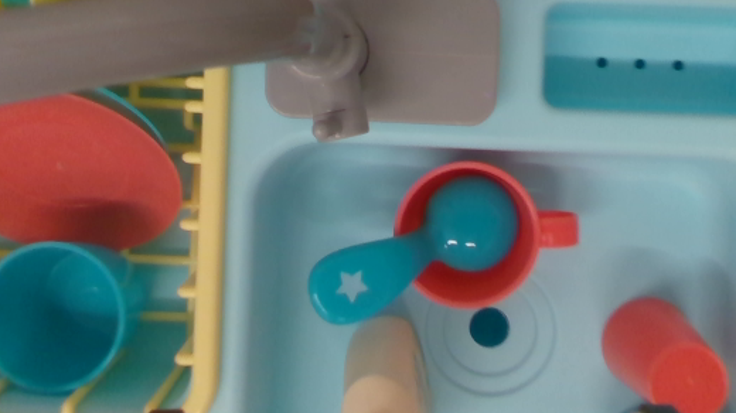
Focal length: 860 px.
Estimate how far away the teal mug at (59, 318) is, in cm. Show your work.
Actual span ≈ 5.9 cm
Edge pixels: (18, 249), (95, 377)
Apparent span = sqrt((95 - 18)^2 + (377 - 249)^2) = 149 px
Distance = focal length * actual span / apparent span = 860 * 5.9 / 149 = 34.1 cm
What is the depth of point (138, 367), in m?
0.364
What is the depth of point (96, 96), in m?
0.315
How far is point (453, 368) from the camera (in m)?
0.391
